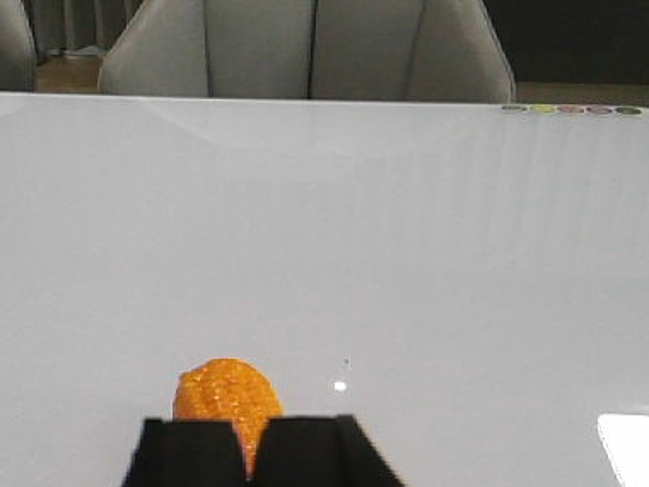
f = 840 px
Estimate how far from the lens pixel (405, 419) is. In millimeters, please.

I'd say 416 millimeters.

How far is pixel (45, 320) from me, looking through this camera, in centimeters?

I'd estimate 47.6 centimeters.

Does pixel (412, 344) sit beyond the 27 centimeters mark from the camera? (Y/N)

Y

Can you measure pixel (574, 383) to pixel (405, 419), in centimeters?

I'd say 9.7 centimeters.

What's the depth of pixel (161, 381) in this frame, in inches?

I'd say 16.9 inches.

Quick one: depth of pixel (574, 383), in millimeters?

It's about 452 millimeters away.

